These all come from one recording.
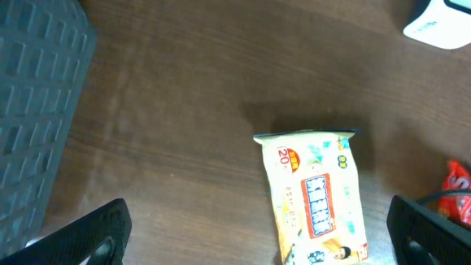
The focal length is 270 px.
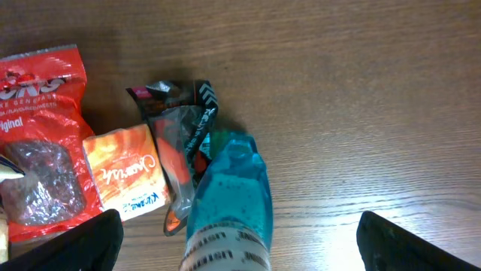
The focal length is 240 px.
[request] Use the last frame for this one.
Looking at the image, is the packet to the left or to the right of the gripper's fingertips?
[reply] left
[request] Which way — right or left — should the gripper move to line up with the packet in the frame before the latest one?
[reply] right
